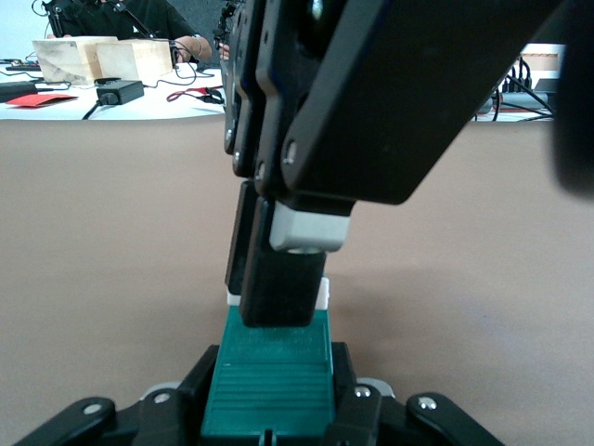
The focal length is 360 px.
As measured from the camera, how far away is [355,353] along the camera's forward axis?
0.173 metres

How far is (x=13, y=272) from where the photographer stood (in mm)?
227

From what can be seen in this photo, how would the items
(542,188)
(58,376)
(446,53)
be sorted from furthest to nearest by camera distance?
(542,188) > (58,376) > (446,53)

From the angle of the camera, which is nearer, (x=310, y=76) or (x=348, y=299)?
(x=310, y=76)

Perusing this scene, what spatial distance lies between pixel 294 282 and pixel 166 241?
16.6cm

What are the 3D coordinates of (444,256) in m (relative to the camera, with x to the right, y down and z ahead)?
(0.098, 0.020, 0.244)

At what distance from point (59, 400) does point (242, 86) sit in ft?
0.488

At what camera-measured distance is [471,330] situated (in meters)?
0.186

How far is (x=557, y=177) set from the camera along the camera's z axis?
359 millimetres

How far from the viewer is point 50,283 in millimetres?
217

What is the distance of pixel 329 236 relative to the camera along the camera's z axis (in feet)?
0.349

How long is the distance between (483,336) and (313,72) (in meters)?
0.158

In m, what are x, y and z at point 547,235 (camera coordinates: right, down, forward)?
(0.187, 0.006, 0.269)

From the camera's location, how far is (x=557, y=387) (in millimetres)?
157

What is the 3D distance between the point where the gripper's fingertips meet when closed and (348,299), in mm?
60

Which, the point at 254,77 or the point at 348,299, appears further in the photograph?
the point at 348,299

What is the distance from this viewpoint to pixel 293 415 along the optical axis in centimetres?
11.3

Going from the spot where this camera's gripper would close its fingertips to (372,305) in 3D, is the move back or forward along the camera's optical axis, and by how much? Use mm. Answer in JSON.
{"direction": "forward", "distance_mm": 38}

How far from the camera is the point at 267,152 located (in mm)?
103

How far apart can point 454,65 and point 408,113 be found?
0.49 inches

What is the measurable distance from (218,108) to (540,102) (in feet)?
1.867

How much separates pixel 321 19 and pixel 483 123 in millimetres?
559

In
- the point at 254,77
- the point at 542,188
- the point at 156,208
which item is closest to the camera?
the point at 254,77

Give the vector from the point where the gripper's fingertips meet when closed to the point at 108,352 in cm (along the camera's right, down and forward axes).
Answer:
(-8.2, -0.2, 0.8)

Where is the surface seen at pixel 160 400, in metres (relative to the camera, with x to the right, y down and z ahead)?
(-0.044, 0.055, 0.113)

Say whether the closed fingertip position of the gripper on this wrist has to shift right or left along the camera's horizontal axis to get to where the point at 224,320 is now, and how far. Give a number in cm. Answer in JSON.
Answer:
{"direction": "left", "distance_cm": 3.0}

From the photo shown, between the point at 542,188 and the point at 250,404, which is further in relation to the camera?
the point at 542,188
